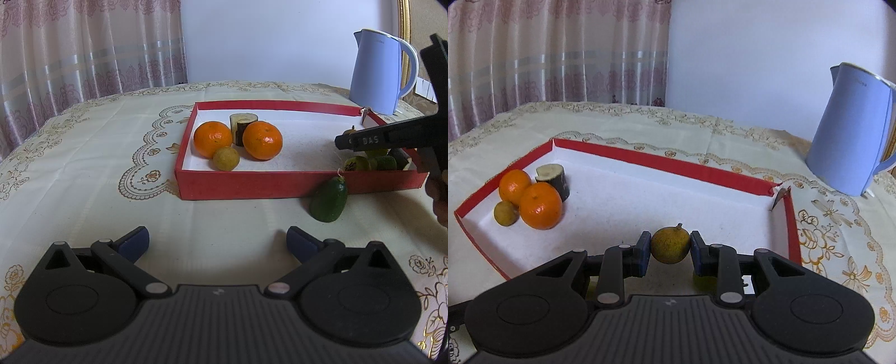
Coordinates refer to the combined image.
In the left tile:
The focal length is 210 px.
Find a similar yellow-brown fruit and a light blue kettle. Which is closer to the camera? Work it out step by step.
Similar yellow-brown fruit: pixel (226, 159), depth: about 20.9 cm
Light blue kettle: pixel (377, 70), depth: about 37.0 cm
Depths: 20.9 < 37.0
Closer: similar yellow-brown fruit
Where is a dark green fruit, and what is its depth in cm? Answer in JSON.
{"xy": [329, 203], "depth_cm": 15.4}
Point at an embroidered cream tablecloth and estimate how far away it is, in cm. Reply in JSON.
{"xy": [84, 167], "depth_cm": 24.5}
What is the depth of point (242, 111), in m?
0.323
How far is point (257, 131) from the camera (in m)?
0.220
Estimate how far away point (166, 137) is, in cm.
30.0
